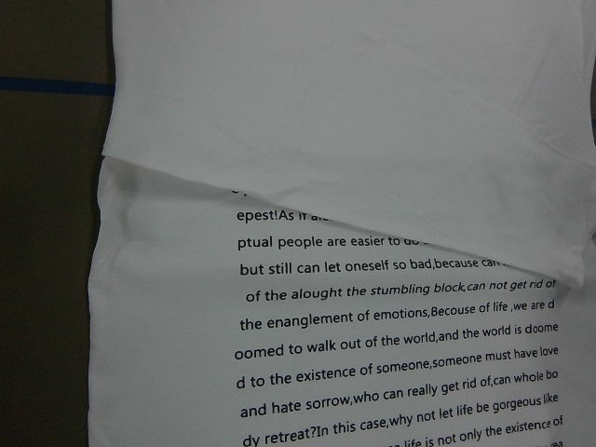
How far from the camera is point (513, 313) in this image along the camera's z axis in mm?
413

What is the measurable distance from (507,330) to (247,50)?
0.35 metres

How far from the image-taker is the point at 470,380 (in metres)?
0.39

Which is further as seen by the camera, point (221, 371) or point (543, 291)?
point (543, 291)

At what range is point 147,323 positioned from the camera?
0.33m

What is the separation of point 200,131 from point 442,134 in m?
0.22

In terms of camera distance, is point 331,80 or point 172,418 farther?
point 331,80

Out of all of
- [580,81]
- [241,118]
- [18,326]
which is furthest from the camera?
[580,81]

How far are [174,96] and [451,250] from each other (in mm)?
275

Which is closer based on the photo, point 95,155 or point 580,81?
point 95,155

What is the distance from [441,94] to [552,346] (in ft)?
0.88

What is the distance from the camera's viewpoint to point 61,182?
12.59 inches

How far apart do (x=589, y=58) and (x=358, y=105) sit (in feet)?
0.92

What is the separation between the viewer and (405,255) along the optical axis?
38.6cm

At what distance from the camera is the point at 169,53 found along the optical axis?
1.139ft

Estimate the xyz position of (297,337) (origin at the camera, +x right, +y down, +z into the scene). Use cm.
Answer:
(-0.1, 9.2, 35.6)

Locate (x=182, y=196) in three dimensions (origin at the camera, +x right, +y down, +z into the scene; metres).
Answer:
(-0.092, -0.023, 0.341)

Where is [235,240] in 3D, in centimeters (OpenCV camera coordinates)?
(-5.1, 1.2, 34.9)

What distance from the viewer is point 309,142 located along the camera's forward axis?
37.1 centimetres

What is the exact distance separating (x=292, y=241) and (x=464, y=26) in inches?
10.83

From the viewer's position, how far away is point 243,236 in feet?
1.15

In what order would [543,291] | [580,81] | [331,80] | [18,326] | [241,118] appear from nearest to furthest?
1. [18,326]
2. [241,118]
3. [331,80]
4. [543,291]
5. [580,81]

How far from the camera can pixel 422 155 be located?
0.40m
